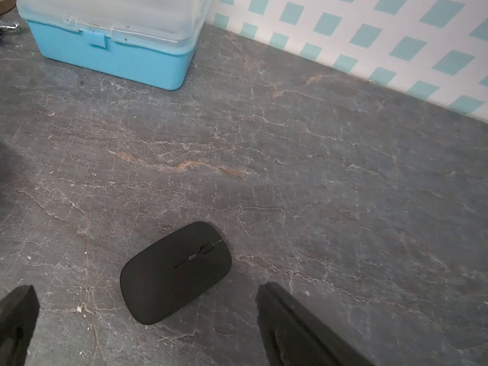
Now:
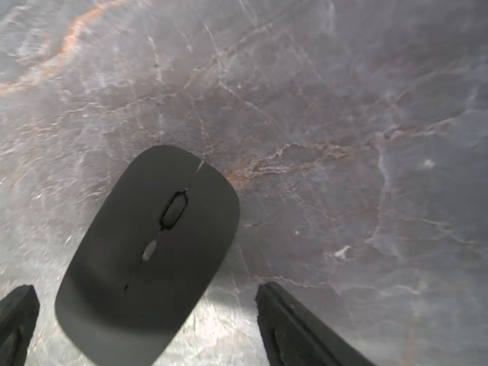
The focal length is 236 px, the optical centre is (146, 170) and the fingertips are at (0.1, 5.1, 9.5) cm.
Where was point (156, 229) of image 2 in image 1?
[197, 251]
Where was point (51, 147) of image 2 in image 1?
[153, 197]
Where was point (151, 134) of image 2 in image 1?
[201, 219]
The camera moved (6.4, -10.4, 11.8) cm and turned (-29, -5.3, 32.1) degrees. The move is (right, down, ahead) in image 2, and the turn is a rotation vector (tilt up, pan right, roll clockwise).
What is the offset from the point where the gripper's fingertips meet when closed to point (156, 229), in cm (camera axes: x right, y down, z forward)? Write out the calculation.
In image 1: (197, 251)
Lens distortion: small
Corrected for the turn = (197, 251) rotated by (29, 5.3, -32.1) degrees = (222, 88)
Shift in y = 88 - 229 = -141 px
Pixels from centre = 88 - 170 = -82 px
Depth = (focal length · move down - pixels from centre · move ahead) / shift = (236 · (-10.4) - (-82) · 11.8) / (-141) = (-2454.4 - (-967.6)) / (-141) = -1486.8 / (-141) = 10.5 cm
Right of the camera = (x - centre x) · depth / focal length = (156 - 146) · 10.5 / 236 = 0.4 cm
Down from the camera = (y - centre y) · depth / focal length = (229 - 170) · 10.5 / 236 = 2.6 cm
Offset = (right, down, depth) - fingertips = (0.4, 2.6, 10.5) - (0.1, 5.1, 9.5) = (0.3, -2.5, 1.0) cm
Is that point where the fingertips would close? no
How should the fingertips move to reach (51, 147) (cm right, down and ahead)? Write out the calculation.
In image 1: (153, 197)
Lens distortion: small
Corrected for the turn = (153, 197) rotated by (29, 5.3, -32.1) degrees = (155, 63)
Shift in x = 155 - 51 = 104 px
Pixels from centre = 155 - 146 = 9 px
Depth = (focal length · move right - pixels from centre · move ahead) / shift = (236 · 6.4 - 9 · 11.8) / 104 = (1510.4 - 106.2) / 104 = 1404.2 / 104 = 13.5 cm
Right of the camera = (x - centre x) · depth / focal length = (51 - 146) · 13.5 / 236 = -5.4 cm
Down from the camera = (y - centre y) · depth / focal length = (147 - 170) · 13.5 / 236 = -1.3 cm
Offset = (right, down, depth) - fingertips = (-5.4, -1.3, 13.5) - (0.1, 5.1, 9.5) = (-5.5, -6.4, 4.0) cm
Is that point where the fingertips would close? no
